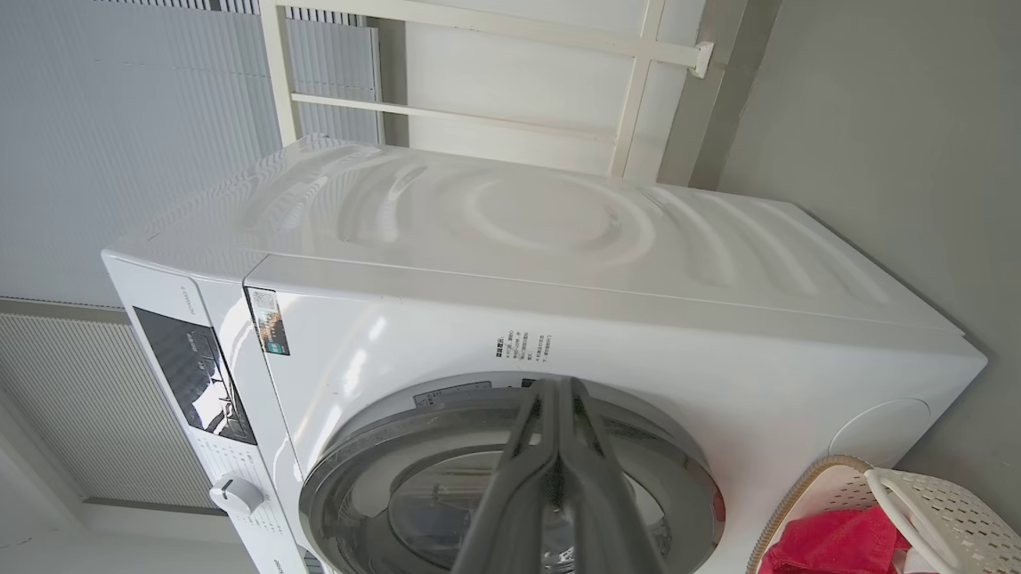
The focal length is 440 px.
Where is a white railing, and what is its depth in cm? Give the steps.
Location: (641, 45)
Endpoints: (272, 88), (644, 88)
Size in the image = 644 - 272 = 372 px
True size ≈ 84.4 cm
Depth = focal length * true size / size in the image = 440 * 84.4 / 372 = 99.8 cm
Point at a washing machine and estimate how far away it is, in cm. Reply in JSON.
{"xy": [376, 283], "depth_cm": 38.3}
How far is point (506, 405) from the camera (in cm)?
37.4
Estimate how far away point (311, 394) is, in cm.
42.7
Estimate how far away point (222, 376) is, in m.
0.422
